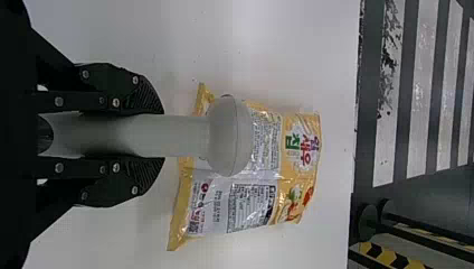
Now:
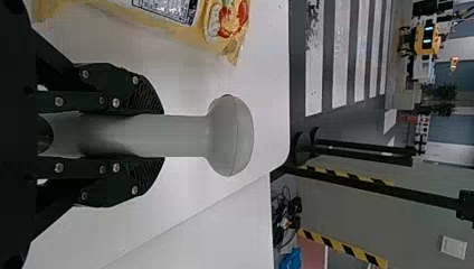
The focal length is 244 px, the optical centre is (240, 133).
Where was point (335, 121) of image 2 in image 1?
[410, 194]
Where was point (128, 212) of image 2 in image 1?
out of view
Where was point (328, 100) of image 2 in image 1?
[402, 165]
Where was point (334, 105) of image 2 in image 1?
[410, 175]
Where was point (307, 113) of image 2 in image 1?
[375, 184]
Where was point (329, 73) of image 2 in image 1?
[404, 140]
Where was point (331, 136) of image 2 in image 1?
[403, 212]
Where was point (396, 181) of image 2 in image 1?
out of view
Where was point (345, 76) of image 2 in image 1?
[425, 143]
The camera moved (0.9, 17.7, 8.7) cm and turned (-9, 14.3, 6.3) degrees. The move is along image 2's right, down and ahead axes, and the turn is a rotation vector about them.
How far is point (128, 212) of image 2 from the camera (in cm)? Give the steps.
In image 1: out of view, so can't triangulate
Depth by eye ≈ 26.9 cm
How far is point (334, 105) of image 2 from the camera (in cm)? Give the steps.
In image 1: (410, 175)
Lens distortion: small
Without the rotation = (410, 175) rotated by (9, -14.3, -6.3) degrees = (332, 120)
Parallax in y = 120 - 105 = 15 px
Pixels from centre = 120 - 133 = -13 px
Depth = (focal length × move down - pixels from centre × move ahead) / parallax = (244 × 17.7 - (-13) × 8.7) / 15 = (4318.8 - (-113.1)) / 15 = 4431.9 / 15 = 295.5 cm
